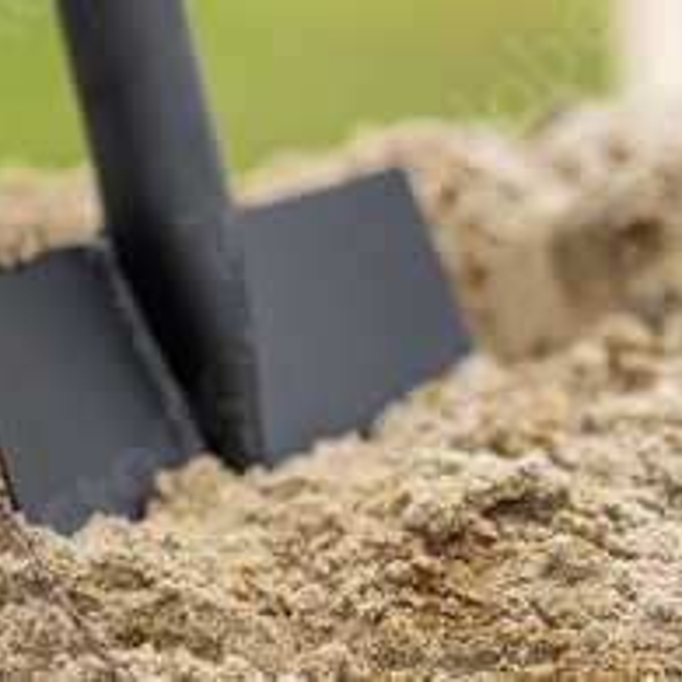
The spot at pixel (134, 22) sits 69 cm from the camera.
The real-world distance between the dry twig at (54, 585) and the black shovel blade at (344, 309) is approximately 20 cm.
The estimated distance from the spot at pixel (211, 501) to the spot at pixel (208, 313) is 8 cm.
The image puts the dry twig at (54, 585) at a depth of 60 cm.
